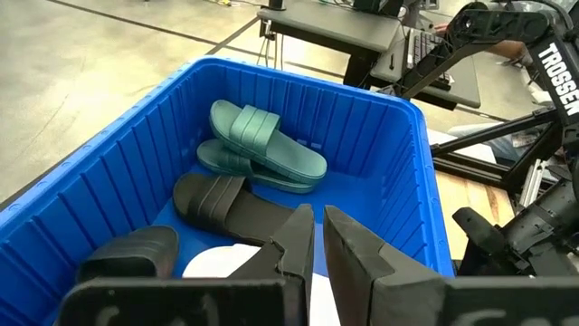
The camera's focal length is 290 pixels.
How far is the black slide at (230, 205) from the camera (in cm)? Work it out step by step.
True size ≈ 10.3 cm
Edges: (222, 234), (240, 177)
Size in the image = √((240 - 222)² + (234 - 177)²) = 60 px
Distance from the camera = focal length × true size / size in the image = 290 × 10.3 / 60 = 49.8 cm
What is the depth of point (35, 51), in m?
2.342
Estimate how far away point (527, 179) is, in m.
0.663
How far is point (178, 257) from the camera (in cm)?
46.0
